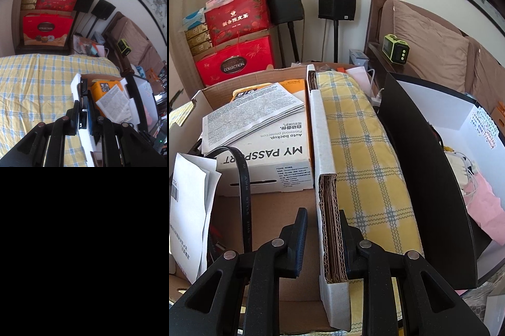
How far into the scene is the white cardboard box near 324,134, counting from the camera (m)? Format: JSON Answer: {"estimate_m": 0.106}
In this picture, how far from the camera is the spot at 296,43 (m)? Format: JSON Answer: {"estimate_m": 0.630}
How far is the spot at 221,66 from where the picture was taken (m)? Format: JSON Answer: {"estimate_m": 0.407}
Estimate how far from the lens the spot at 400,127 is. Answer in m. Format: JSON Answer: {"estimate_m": 0.228}
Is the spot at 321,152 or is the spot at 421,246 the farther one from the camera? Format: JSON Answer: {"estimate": "spot at 421,246"}
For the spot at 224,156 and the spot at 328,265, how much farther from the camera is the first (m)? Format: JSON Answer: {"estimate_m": 0.038}
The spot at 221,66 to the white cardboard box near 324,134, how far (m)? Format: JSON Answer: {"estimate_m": 0.653}
